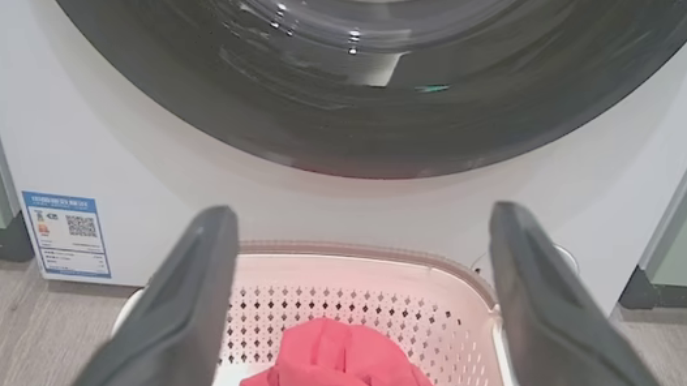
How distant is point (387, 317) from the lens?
618 millimetres

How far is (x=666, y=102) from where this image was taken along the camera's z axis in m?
0.516

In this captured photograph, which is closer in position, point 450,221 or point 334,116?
point 334,116

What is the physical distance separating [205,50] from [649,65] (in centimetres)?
32.8

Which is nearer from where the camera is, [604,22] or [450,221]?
[604,22]

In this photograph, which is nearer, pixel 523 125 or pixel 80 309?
pixel 523 125

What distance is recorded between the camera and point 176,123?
0.558 m

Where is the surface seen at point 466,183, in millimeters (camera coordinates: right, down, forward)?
(113, -10, 580)

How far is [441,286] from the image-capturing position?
23.07 inches

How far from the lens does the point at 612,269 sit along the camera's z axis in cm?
64.7

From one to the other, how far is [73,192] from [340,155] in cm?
27.4

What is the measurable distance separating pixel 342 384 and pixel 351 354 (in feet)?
0.200

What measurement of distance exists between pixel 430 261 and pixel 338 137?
0.505 feet

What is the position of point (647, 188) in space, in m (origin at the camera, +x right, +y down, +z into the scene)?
(0.283, -0.005, 0.575)

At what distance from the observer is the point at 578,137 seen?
54.2cm

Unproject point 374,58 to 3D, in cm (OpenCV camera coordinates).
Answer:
(2.5, -10.6, 49.8)

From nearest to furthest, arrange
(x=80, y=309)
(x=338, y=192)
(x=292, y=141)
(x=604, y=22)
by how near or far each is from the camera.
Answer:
(x=604, y=22) → (x=292, y=141) → (x=338, y=192) → (x=80, y=309)

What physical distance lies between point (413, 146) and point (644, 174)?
0.747 ft

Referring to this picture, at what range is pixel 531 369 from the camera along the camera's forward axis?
0.075 metres

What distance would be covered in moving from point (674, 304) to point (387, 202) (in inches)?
15.54

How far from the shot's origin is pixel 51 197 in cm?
62.4

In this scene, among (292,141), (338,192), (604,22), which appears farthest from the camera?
(338,192)

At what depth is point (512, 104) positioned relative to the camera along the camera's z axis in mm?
480
